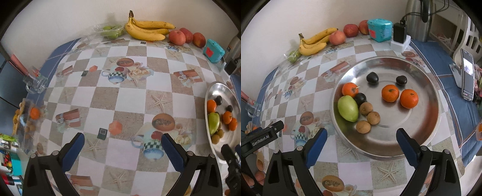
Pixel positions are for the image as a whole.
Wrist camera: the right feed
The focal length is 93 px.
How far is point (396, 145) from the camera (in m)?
0.15
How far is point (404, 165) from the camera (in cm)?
13.2
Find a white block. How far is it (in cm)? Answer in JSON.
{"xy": [398, 46], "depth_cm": 24.5}
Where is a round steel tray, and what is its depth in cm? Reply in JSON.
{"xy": [429, 120], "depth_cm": 14.7}
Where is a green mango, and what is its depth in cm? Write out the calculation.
Pixel: (348, 108)
Endpoints: (344, 95), (351, 121)
Apparent size = sqrt((351 - 344)^2 + (121 - 95)^2) = 27 px
Physical size: about 5.1 cm
Depth = focal length * physical size / apparent size = 93 * 5.1 / 27 = 17.6 cm
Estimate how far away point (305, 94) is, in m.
0.25
